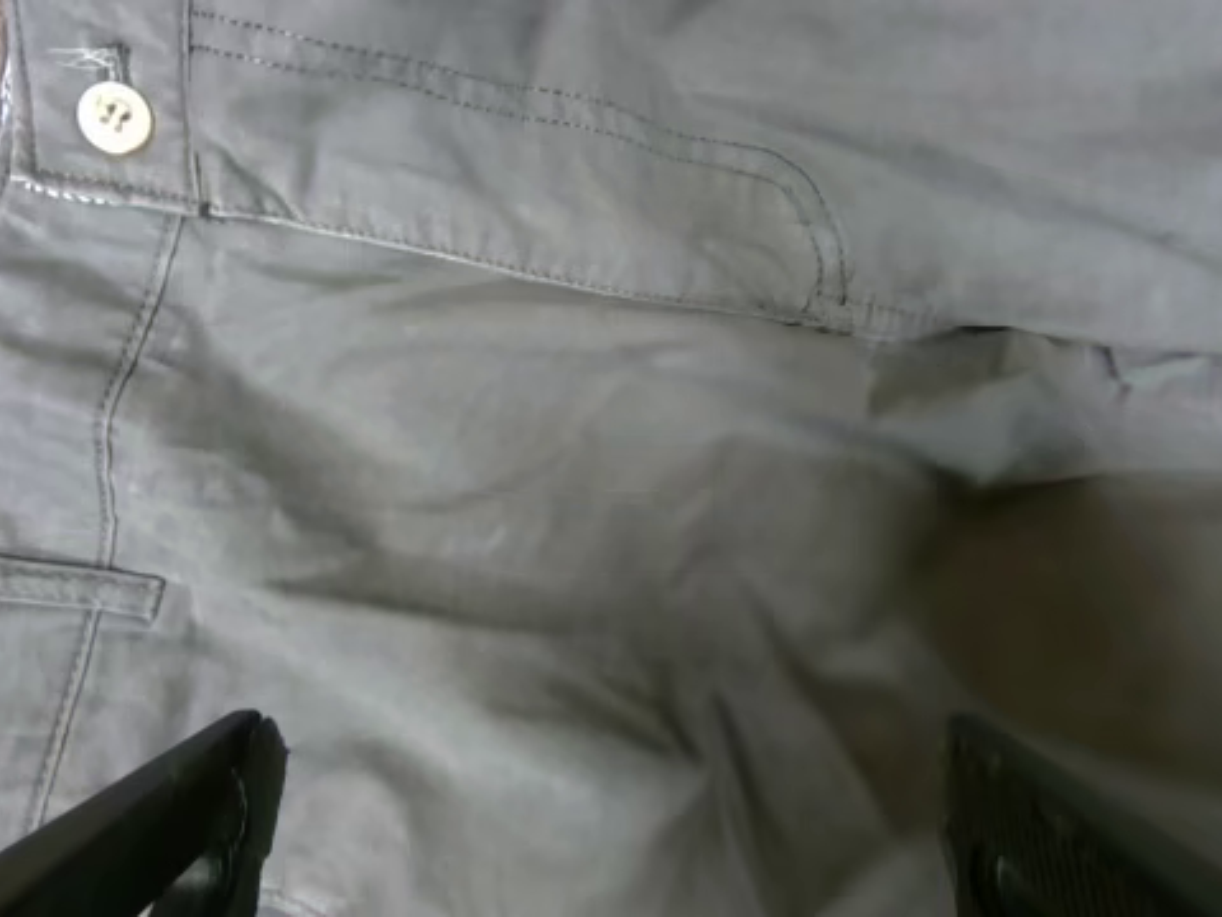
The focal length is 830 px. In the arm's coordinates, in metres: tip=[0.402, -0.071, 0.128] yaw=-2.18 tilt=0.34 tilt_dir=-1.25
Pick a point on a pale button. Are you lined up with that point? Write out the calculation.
Pale button: at (115, 115)
Spot straight below the gripper: (506, 492)
Offset right in the picture ≈ -0.087 m
Offset up in the picture ≈ 0.092 m
Picture right, in the arm's axes = (cos(yaw), sin(yaw)) = (cos(-2.18), sin(-2.18)) = (-0.572, -0.820)
Picture up, in the arm's axes = (-sin(yaw), cos(yaw)) = (0.820, -0.572)
Move = offset right × picture right + offset up × picture up = -0.087 × (-0.572, -0.820) + 0.092 × (0.820, -0.572) = (0.125, 0.019) m
Goal = tip + move = (0.402, -0.071) + (0.125, 0.019) = (0.527, -0.052) m
Distance to move = √(0.125² + 0.019²) = 0.126 m
Lined up (within 0.02 m)? 0.126 ≥ 0.02, so no
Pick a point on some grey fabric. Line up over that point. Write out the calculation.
Grey fabric: at (416, 480)
Spot straight below the gripper: (506, 492)
Offset right in the picture ≈ -0.024 m
Offset up in the picture ≈ 0.005 m
Picture right, in the arm's axes = (cos(yaw), sin(yaw)) = (cos(-2.18), sin(-2.18)) = (-0.572, -0.820)
Picture up, in the arm's axes = (-sin(yaw), cos(yaw)) = (0.820, -0.572)
Move = offset right × picture right + offset up × picture up = -0.024 × (-0.572, -0.820) + 0.005 × (0.820, -0.572) = (0.018, 0.017) m
Goal = tip + move = (0.402, -0.071) + (0.018, 0.017) = (0.420, -0.054) m
Distance to move = √(0.018² + 0.017²) = 0.025 m
Lined up to begin with (within 0.02 m)? 0.025 ≥ 0.02, so no
